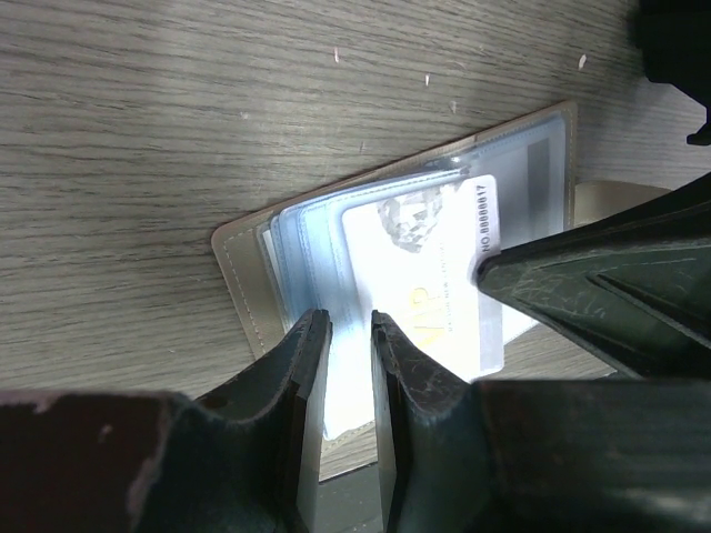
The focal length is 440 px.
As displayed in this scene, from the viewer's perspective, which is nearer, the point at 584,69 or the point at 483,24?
the point at 483,24

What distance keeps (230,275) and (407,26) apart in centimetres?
9.4

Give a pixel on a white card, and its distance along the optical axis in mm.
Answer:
(422, 278), 160 mm

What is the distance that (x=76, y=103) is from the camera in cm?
9.9

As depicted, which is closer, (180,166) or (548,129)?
(180,166)

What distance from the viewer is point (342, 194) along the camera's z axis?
139 mm

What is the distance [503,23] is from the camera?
5.92 inches

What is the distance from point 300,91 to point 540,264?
95 mm

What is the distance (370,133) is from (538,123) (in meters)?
0.079

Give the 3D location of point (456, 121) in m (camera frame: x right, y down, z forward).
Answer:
(0.036, -0.053, 0.156)

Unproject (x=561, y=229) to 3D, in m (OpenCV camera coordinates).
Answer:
(0.096, -0.019, 0.203)

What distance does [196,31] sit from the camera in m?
0.106

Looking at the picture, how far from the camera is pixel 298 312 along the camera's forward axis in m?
0.148

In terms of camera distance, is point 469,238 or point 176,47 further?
point 469,238

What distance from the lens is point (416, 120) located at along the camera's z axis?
14.8 centimetres

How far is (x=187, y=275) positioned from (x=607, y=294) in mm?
136

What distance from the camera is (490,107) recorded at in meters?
0.162

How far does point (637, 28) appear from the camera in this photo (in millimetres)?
185
